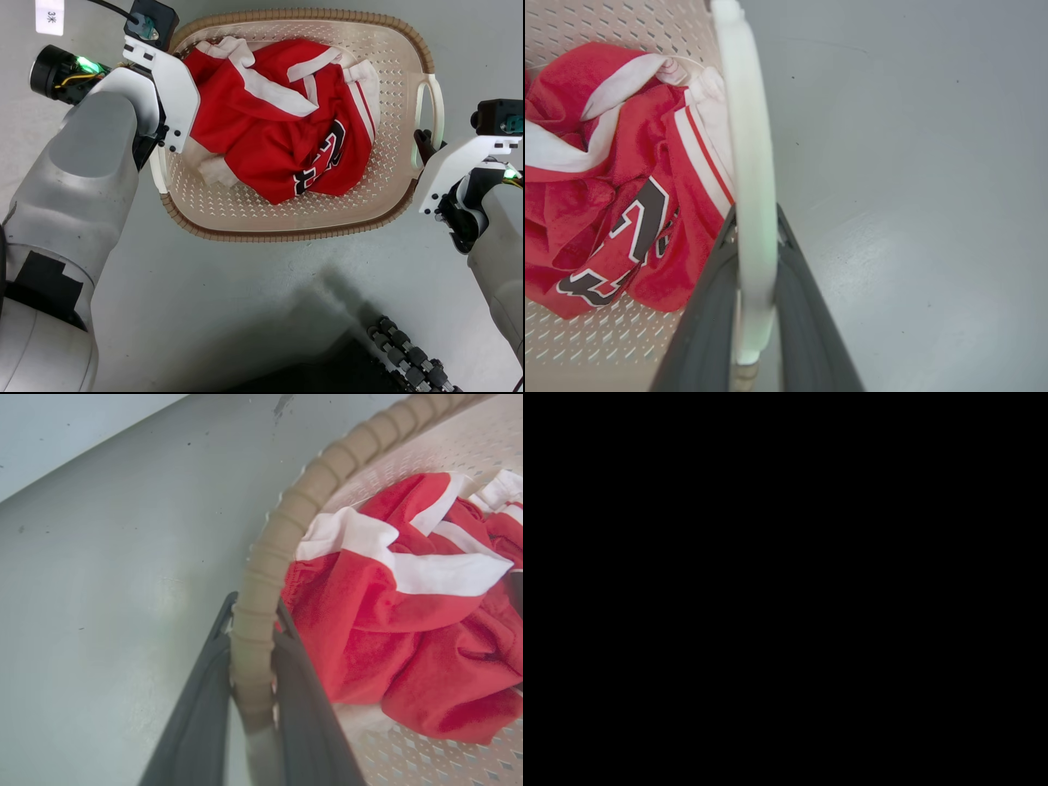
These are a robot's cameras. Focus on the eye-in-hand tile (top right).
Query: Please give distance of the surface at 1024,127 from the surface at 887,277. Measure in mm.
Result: 214
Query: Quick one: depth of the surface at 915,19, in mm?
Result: 270
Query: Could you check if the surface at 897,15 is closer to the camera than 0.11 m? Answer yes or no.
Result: no
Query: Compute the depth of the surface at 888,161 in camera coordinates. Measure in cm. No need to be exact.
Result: 28
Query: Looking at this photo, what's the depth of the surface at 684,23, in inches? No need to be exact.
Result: 7
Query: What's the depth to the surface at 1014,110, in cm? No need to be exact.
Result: 30
